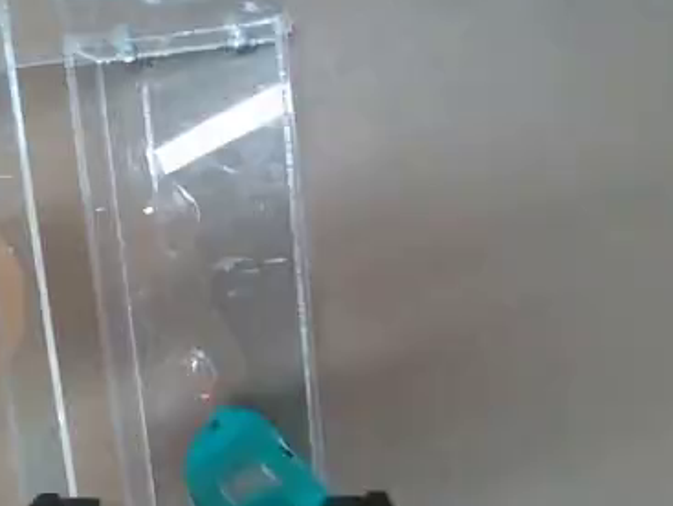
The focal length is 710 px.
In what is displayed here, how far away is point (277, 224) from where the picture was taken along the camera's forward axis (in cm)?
27.5

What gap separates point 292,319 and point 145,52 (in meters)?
0.117

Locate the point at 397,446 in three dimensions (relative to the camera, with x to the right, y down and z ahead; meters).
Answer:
(0.024, 0.078, 0.285)

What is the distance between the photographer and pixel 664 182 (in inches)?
10.73

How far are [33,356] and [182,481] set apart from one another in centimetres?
8.1

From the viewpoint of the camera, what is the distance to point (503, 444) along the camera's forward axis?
0.931ft

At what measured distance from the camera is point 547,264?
276 millimetres

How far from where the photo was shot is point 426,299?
27.8 centimetres

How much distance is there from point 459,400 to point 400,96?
0.119 metres

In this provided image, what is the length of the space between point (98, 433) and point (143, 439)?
20 millimetres

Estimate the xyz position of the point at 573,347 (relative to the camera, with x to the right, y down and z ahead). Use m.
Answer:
(0.089, 0.037, 0.279)

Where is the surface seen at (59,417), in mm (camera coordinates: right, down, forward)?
(-117, 69, 285)

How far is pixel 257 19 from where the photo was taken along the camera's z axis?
267mm

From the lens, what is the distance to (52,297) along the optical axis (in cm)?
27.9

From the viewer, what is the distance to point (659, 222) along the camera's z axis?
274 mm

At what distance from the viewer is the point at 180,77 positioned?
10.62 inches

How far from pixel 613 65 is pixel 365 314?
0.414ft

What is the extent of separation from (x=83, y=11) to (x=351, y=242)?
13.5 centimetres
